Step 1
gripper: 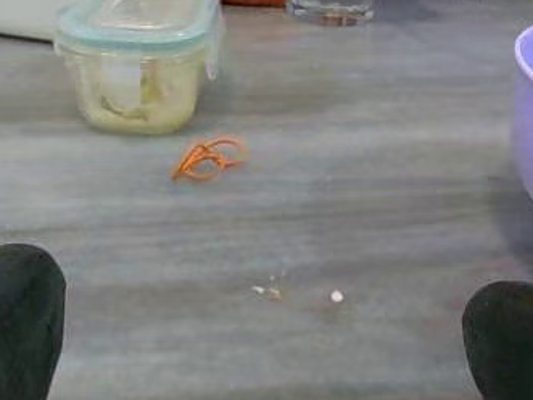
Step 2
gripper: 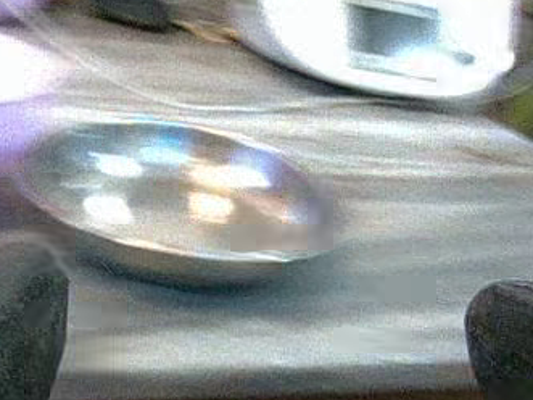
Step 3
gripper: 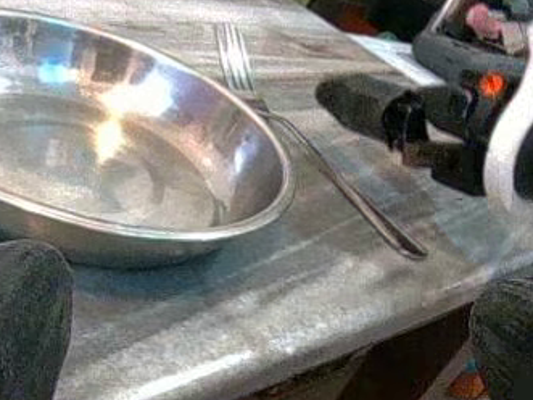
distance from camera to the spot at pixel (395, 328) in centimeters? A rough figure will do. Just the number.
28
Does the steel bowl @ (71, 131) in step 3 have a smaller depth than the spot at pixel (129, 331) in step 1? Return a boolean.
False
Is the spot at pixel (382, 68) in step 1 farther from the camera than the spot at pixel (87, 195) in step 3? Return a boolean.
True
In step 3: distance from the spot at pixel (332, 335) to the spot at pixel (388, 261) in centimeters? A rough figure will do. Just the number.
7
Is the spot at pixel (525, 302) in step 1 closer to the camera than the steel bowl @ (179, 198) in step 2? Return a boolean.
True
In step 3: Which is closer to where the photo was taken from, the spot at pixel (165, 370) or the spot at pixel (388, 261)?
spot at pixel (165, 370)
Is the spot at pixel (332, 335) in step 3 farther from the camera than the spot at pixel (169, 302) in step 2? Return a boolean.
False
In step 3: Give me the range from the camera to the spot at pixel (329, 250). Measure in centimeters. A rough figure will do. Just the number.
29
